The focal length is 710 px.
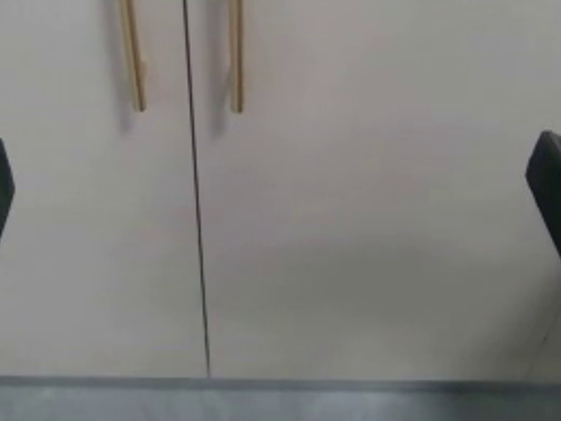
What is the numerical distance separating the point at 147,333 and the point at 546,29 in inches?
22.49

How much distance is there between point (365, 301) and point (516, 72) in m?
0.340

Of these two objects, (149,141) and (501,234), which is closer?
(149,141)

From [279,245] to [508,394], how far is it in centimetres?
51.0

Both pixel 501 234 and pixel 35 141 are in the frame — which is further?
pixel 501 234

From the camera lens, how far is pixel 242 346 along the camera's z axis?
0.915 meters

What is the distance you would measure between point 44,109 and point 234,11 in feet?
0.681

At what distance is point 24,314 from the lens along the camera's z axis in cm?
84.1

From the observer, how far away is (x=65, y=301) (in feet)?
2.702

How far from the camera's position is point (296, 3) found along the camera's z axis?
55.5 cm

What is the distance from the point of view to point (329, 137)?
2.168ft

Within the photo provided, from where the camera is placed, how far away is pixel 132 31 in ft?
1.757

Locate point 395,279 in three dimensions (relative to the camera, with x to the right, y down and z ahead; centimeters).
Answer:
(13.0, 7.8, 82.2)

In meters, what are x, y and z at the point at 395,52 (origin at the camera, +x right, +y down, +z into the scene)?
(0.095, -0.132, 0.595)

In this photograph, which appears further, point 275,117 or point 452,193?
point 452,193

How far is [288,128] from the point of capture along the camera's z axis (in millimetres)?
650

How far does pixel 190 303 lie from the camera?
839mm
